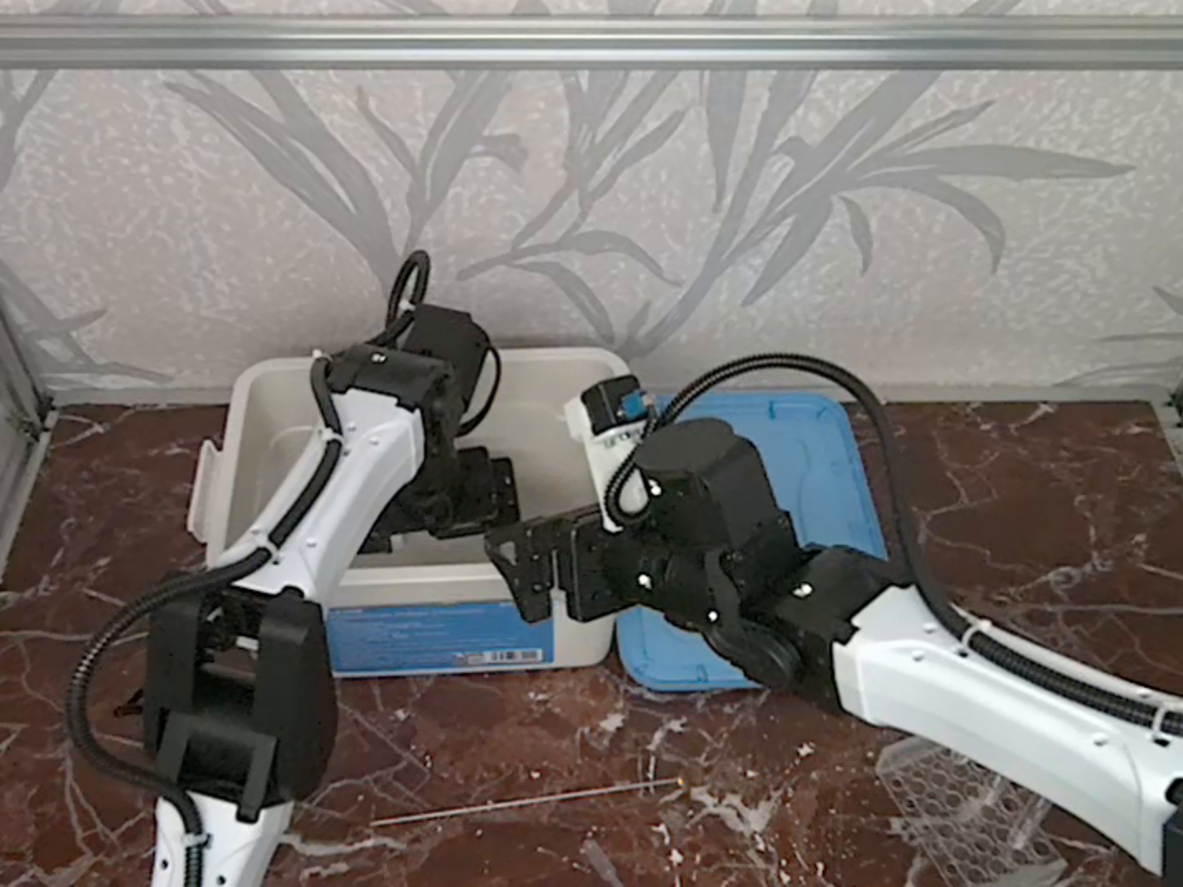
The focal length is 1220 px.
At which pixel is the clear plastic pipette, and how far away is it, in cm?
(592, 851), 93.1 cm
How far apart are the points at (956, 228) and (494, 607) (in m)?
0.570
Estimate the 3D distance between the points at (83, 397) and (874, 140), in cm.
82.2
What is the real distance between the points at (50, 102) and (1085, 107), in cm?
87.5
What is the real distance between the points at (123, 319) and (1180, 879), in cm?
104.2
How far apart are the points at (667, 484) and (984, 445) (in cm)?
64.8
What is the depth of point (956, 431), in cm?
122.1
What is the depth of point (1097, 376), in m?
1.282
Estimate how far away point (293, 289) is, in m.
1.183
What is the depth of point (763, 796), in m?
0.964
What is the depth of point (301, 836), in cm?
94.2
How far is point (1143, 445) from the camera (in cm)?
121.6
